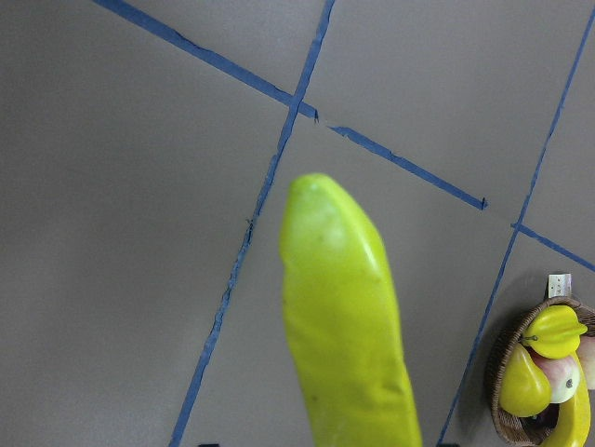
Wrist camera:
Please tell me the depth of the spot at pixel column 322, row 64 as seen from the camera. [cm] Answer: 38.3cm.
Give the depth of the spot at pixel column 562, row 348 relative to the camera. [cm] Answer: 59.9cm.
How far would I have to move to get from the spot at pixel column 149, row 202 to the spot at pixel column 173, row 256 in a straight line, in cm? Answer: 4.8cm.
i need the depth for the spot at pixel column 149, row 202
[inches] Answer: 12.9in.
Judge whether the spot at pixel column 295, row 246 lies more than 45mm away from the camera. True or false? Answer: True.
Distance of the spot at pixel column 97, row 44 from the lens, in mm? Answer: 288mm.
